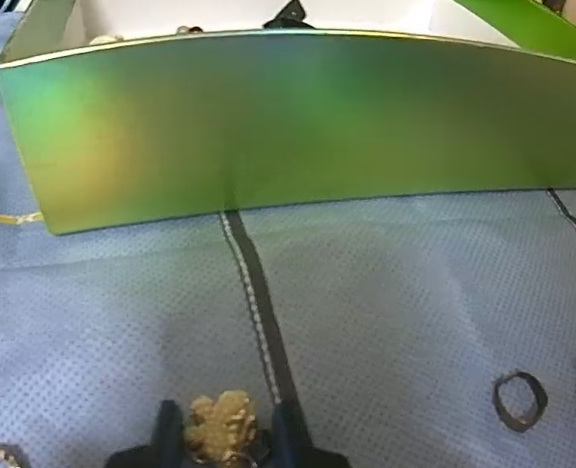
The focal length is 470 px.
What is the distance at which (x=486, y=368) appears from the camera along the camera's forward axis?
147mm

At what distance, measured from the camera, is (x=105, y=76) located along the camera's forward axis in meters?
0.126

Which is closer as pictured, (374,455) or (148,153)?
(374,455)

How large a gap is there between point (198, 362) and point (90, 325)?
38 mm

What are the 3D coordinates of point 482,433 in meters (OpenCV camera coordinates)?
(0.063, 0.060, 0.130)

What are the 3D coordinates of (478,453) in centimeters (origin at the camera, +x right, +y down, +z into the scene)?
(6.1, 6.5, 12.6)

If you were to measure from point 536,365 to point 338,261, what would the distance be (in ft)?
0.275

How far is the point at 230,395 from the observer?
0.121 meters

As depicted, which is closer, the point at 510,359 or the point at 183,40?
the point at 183,40

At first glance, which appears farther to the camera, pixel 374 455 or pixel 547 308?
pixel 547 308

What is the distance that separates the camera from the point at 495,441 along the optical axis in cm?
12.9

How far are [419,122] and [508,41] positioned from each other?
17.3cm

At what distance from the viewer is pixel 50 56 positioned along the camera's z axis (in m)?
0.117

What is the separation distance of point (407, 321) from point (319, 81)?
0.085 m

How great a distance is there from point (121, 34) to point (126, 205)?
0.197 meters

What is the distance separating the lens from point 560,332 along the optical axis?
0.529ft

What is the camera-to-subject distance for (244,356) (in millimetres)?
140

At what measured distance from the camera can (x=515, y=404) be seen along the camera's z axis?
0.452ft

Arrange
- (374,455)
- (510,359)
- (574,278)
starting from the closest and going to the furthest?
(374,455) < (510,359) < (574,278)

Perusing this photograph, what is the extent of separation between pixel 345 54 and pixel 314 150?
3.9 centimetres

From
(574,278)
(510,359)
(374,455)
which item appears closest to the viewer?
(374,455)

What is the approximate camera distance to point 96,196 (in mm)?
158

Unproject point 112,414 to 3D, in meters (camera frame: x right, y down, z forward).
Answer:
(-0.050, 0.051, 0.121)
